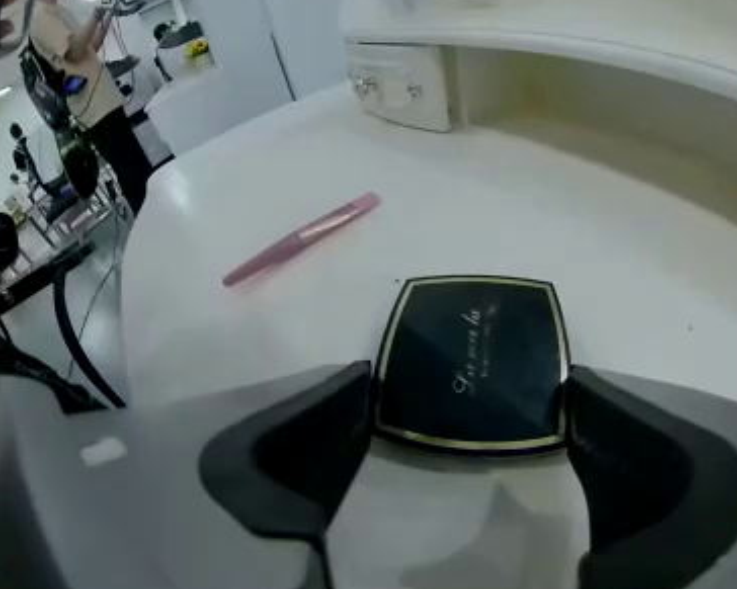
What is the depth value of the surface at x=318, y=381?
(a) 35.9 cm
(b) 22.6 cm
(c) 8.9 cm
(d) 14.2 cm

c

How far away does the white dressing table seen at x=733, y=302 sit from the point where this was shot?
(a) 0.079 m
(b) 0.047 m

a

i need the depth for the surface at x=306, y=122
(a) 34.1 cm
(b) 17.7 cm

a

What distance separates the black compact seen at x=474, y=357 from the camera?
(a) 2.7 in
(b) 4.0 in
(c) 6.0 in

b

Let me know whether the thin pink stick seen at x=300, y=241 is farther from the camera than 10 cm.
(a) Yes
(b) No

a

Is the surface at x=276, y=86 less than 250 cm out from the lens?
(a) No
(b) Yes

b

